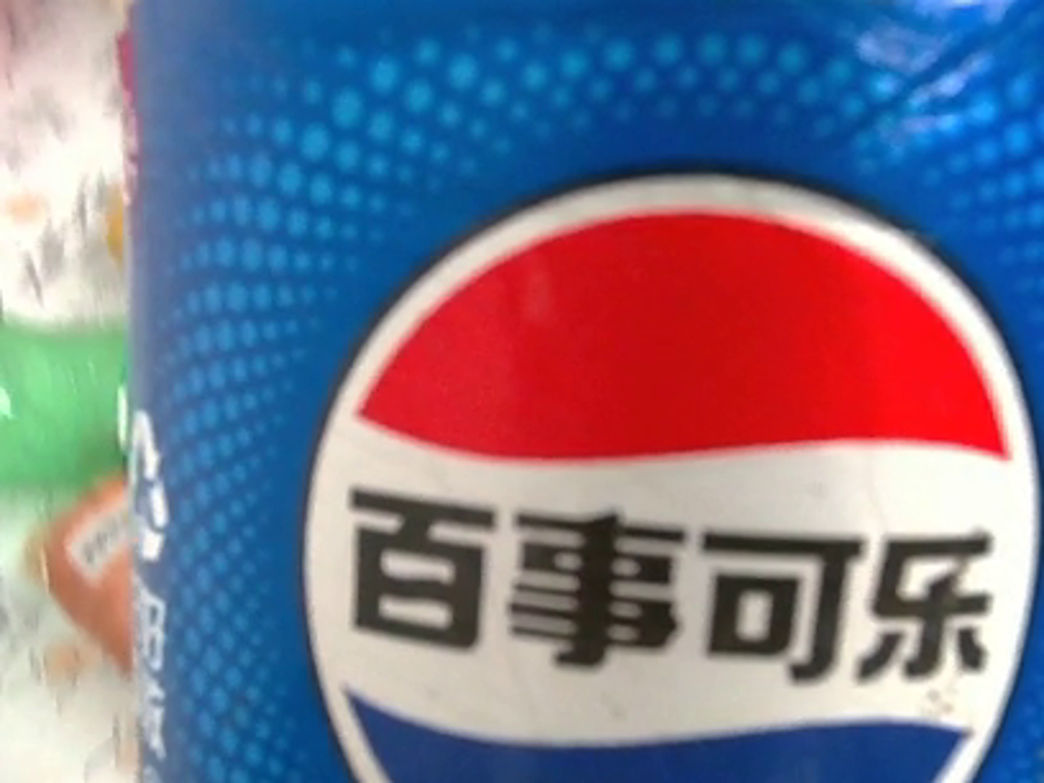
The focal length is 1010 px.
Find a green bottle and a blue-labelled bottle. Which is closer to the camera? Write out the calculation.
Green bottle: pixel (8, 405), depth ≈ 31.4 cm
Blue-labelled bottle: pixel (664, 262), depth ≈ 4.8 cm
Comparison: 4.8 < 31.4
Closer to the camera: blue-labelled bottle
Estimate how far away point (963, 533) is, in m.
0.052
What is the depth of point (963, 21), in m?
0.047
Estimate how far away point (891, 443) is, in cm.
5.0
